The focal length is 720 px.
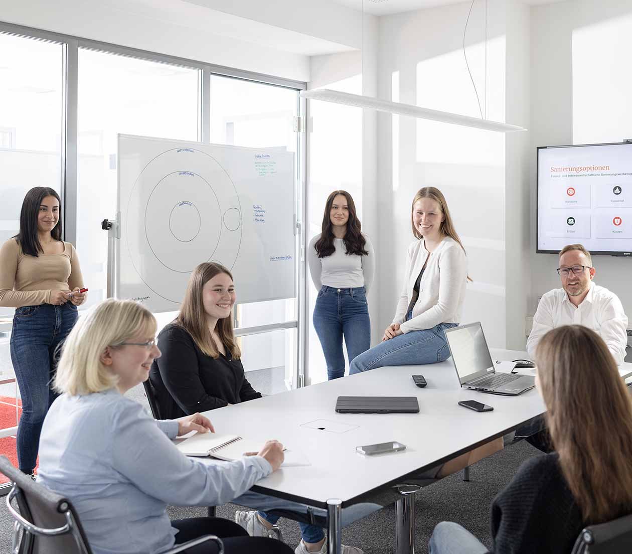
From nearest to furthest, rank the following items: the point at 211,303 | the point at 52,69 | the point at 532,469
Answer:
the point at 532,469
the point at 211,303
the point at 52,69

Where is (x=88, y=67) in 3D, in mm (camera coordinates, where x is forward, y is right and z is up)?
(4328, -1373, 1264)

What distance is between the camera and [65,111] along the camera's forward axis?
419cm

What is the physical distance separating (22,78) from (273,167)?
180 cm

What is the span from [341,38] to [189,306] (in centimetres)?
326

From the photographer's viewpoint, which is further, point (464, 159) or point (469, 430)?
point (464, 159)

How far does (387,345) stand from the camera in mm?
3477

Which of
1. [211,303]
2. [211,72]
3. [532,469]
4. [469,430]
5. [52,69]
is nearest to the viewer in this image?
[532,469]

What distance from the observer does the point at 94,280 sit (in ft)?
14.2

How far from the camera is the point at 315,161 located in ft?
19.1

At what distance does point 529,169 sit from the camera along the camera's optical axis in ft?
17.9

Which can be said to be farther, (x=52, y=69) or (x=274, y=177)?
(x=274, y=177)

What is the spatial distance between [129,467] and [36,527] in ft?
0.80

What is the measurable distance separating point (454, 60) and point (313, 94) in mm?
2553

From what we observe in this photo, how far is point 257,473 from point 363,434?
1.80ft

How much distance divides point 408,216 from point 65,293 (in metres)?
2.90

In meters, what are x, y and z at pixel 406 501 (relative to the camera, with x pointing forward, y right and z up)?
(2.57, 0.32, -0.80)

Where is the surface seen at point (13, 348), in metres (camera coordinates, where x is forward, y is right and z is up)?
(3.58, -1.51, -0.35)

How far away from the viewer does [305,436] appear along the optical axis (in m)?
2.27

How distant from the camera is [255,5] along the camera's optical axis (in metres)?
4.68

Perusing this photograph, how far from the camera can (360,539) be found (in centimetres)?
310

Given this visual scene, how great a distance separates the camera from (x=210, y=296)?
2.86m

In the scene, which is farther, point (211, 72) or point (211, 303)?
point (211, 72)
